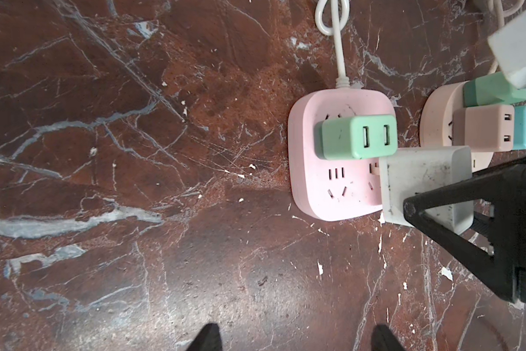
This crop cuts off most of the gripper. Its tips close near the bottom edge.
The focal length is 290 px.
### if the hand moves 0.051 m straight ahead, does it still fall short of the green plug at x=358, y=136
yes

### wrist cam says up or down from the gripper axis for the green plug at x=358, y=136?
up

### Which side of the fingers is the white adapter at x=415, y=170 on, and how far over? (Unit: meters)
right 0.085 m

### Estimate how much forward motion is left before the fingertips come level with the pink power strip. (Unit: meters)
0.140 m

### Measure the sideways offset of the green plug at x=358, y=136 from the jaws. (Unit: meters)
right 0.039 m

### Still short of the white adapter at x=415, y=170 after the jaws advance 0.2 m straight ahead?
no

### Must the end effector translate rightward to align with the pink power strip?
yes

